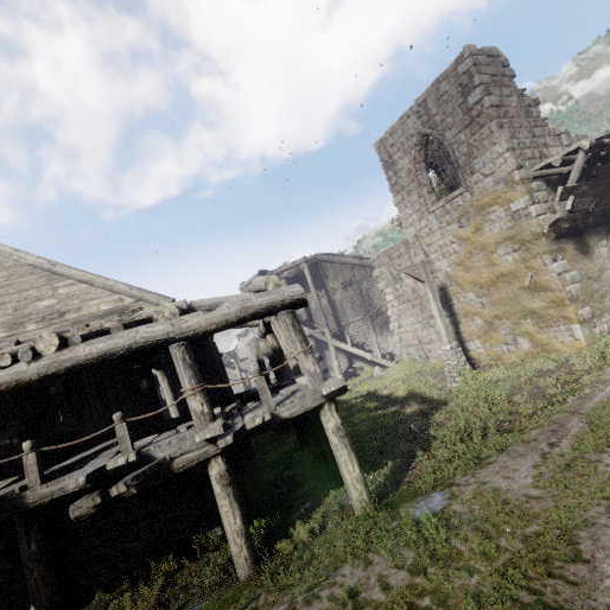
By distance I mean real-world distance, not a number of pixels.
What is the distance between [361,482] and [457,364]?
887cm

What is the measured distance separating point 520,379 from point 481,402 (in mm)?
1937

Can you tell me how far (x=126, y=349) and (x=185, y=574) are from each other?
4.73 meters

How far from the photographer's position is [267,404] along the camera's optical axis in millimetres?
7731

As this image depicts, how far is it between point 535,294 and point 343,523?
1048cm

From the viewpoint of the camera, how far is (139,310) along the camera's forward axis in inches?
378

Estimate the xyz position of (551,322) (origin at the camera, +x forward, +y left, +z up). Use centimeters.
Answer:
(1303, -854, -59)

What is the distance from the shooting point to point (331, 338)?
28.5 metres

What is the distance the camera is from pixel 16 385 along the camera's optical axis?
283 inches

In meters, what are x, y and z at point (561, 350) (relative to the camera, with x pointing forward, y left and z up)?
(12.95, -8.85, -1.57)

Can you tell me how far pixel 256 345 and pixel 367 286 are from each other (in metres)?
12.9

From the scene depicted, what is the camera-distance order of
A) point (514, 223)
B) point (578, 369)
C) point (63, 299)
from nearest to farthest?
point (63, 299)
point (578, 369)
point (514, 223)

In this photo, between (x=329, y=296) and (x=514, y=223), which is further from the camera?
(x=329, y=296)

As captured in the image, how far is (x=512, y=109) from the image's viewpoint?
533 inches

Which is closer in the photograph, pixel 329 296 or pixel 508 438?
pixel 508 438

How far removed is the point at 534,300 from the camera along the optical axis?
43.8 ft

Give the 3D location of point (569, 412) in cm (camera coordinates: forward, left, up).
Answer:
(831, -583, -237)

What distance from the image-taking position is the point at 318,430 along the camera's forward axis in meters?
10.2

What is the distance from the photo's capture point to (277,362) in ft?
41.8

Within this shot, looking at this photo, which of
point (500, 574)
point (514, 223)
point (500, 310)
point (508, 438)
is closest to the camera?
point (500, 574)

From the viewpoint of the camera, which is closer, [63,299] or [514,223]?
[63,299]

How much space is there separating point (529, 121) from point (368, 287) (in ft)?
54.1

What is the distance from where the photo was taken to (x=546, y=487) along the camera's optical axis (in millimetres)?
6123
